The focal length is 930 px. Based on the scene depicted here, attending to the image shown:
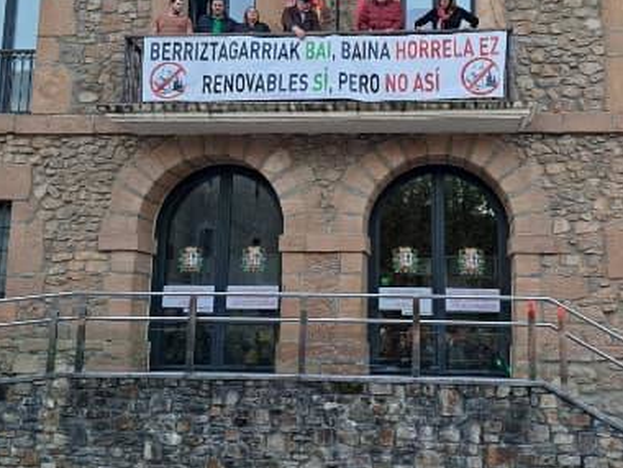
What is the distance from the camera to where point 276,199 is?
40.1 feet

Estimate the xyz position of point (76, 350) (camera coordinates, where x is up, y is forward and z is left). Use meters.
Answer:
(-1.30, 10.83, 2.65)

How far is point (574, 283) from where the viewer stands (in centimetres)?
1115

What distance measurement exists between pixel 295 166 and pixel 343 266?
4.58ft

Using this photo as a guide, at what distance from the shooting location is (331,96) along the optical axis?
36.4 feet

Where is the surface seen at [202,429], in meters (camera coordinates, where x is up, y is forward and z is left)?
(-1.95, 9.70, 1.09)

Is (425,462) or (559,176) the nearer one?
(425,462)

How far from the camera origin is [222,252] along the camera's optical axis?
12382 millimetres

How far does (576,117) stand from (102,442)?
6601 mm

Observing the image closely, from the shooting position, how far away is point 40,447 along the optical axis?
32.7 ft

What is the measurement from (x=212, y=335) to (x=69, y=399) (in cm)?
212

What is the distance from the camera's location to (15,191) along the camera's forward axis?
12.2 m

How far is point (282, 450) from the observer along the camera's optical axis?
31.4 feet

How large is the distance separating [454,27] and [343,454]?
5.24m

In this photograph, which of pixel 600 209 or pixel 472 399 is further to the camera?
pixel 600 209

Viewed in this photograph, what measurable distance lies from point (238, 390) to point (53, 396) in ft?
6.43

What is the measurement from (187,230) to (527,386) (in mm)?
5239

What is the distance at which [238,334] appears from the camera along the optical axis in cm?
1153

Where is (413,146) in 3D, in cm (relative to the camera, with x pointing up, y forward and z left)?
(109, 1157, -128)

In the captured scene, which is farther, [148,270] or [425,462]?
[148,270]

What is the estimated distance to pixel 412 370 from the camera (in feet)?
32.8
